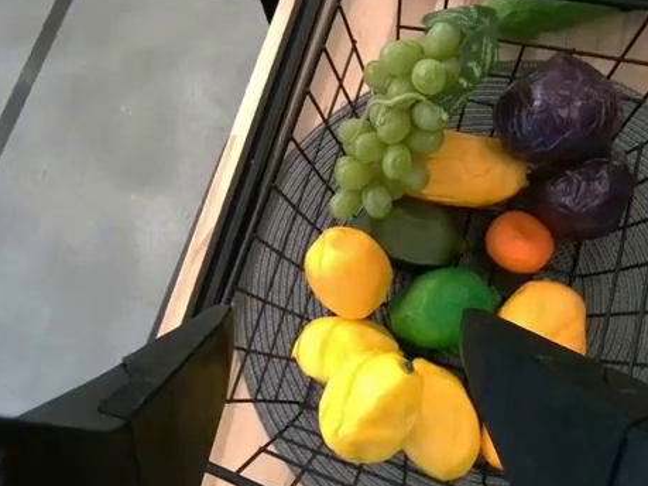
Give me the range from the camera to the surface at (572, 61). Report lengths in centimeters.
About 24.6 centimeters
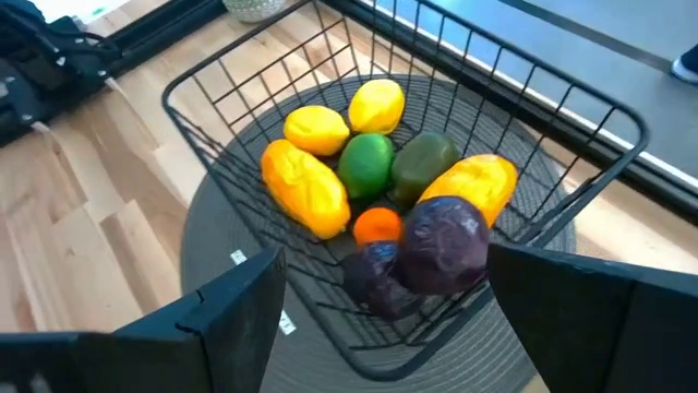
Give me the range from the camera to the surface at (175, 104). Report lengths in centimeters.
About 46.7 centimeters
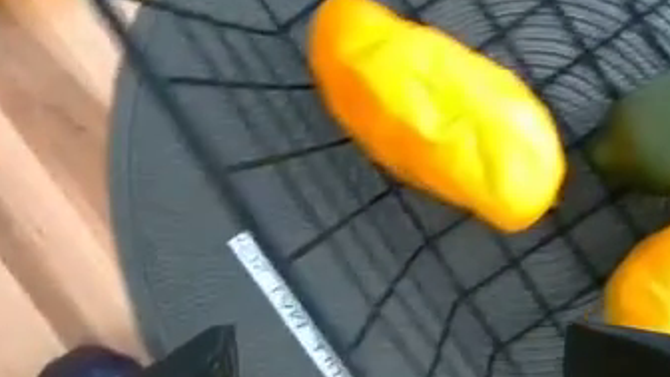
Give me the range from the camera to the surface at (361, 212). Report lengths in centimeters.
About 29.0 centimeters
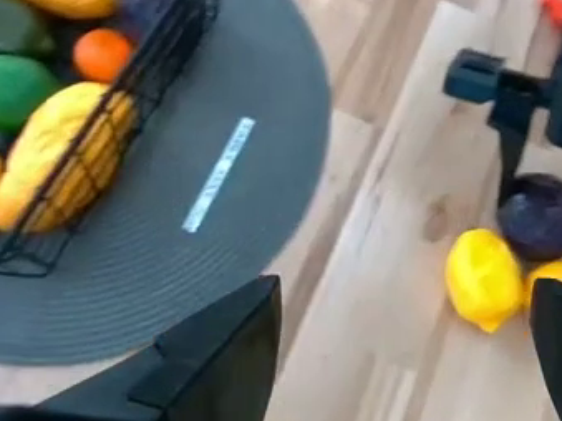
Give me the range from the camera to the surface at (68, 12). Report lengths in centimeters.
About 41.2 centimeters
